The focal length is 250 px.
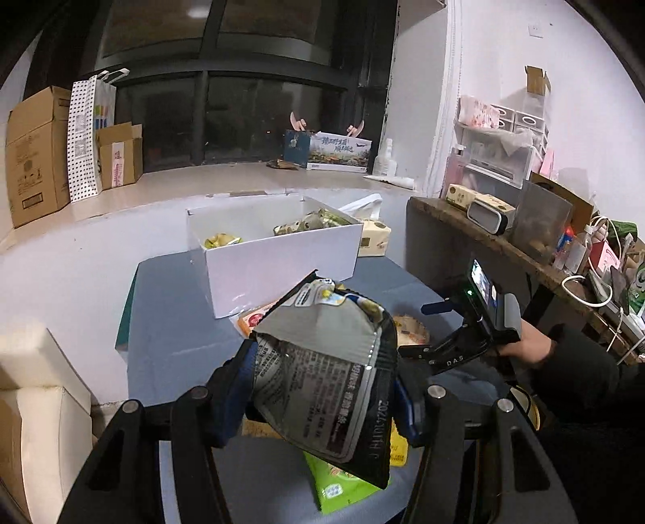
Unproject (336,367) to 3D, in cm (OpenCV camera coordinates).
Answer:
(0.7, 3.5, 9.5)

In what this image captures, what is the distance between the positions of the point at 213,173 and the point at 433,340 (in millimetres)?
795

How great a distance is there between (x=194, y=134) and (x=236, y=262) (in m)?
0.841

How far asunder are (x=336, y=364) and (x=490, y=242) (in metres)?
0.695

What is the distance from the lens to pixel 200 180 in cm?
62.5

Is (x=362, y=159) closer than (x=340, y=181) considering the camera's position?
No

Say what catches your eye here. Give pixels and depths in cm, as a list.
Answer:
- white box (277, 257): 37.1 cm
- blue table (173, 322): 34.0 cm
- black-and-silver bag (322, 374): 9.6 cm

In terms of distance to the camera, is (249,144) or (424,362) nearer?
(424,362)

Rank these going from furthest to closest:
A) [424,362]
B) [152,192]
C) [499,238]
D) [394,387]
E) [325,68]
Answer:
1. [325,68]
2. [499,238]
3. [152,192]
4. [424,362]
5. [394,387]

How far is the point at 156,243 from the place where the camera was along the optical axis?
477mm

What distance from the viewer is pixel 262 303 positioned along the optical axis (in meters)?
0.400

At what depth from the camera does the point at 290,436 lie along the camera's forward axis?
9.1 centimetres

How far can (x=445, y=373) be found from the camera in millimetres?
319

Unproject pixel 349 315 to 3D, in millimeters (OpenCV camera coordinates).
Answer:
(14, 16, 108)

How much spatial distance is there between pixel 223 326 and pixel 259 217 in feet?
0.920

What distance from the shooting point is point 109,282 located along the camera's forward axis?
1.462ft

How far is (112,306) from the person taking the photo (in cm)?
47.5

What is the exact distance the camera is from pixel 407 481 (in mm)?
186
